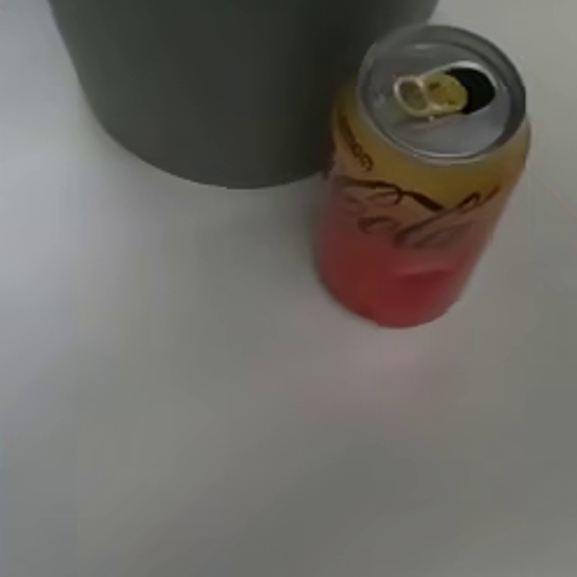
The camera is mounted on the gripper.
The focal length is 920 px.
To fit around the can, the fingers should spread 6 cm.
